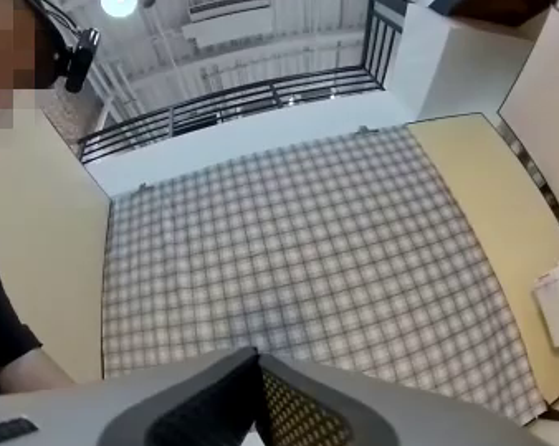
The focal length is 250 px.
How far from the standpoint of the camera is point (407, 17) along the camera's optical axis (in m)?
2.049

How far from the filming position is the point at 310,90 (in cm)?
304.7

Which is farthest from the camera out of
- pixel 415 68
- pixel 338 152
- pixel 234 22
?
pixel 234 22

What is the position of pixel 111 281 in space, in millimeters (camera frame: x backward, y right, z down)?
(-1168, -912, 321)

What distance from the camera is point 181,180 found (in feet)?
4.665

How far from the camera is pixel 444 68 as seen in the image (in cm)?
195.2

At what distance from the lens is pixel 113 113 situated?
154.87 inches

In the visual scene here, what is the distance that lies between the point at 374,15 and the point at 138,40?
12.430 feet

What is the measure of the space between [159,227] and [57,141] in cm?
74.6

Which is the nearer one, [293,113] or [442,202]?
[442,202]

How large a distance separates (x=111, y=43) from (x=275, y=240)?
189.98 inches

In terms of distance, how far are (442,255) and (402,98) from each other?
2.360 metres

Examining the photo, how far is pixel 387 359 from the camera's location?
88.8 cm

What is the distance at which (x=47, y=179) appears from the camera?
0.905 m

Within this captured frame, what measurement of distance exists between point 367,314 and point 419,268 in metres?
0.330

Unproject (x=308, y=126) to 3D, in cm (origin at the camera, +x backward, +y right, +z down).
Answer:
(-257.5, 31.7, -103.4)

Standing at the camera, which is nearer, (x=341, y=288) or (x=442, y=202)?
(x=341, y=288)

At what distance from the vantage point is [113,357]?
0.980 meters

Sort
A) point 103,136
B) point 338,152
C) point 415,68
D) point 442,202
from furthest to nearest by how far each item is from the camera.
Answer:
point 103,136, point 415,68, point 338,152, point 442,202

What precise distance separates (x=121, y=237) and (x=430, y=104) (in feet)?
9.918

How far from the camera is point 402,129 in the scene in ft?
4.878

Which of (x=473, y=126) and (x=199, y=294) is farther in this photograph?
(x=473, y=126)

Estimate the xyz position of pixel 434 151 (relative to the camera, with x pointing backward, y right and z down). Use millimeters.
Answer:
(-1390, 952, -441)
